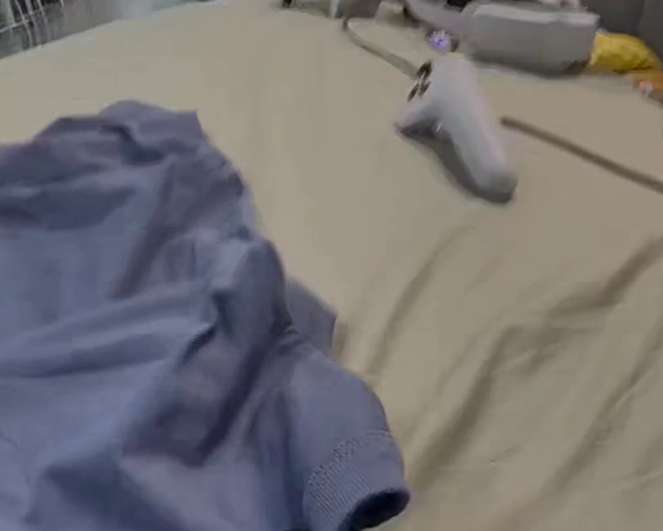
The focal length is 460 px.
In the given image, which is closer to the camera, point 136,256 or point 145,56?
point 136,256

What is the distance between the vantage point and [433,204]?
10.00 inches

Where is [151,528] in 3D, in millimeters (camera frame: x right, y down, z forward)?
(-52, 74, 112)

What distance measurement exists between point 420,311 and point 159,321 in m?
0.108

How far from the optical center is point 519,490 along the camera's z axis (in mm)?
136

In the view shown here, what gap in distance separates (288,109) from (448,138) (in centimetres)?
12.7

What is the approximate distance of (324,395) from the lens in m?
0.130

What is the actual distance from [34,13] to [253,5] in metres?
5.790

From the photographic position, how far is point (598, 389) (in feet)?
0.536

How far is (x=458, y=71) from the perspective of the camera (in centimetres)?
29.9

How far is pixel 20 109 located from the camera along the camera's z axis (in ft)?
1.444

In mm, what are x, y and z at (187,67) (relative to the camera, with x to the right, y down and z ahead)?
(-152, -215, 460)

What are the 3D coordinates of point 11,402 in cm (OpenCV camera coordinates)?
(-12.3, 4.8, 14.4)

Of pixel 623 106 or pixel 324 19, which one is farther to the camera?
pixel 324 19

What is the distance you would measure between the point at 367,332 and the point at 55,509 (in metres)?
0.134

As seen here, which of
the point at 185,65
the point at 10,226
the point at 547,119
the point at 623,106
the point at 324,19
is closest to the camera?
the point at 10,226

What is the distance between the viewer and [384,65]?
42.9 centimetres

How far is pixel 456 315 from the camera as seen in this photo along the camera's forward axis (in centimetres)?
19.5

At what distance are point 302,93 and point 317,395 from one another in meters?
0.307

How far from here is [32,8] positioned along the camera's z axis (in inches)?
174.44

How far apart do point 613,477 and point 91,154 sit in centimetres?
32.3

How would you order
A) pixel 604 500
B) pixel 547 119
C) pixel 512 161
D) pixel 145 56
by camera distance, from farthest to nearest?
1. pixel 145 56
2. pixel 547 119
3. pixel 512 161
4. pixel 604 500
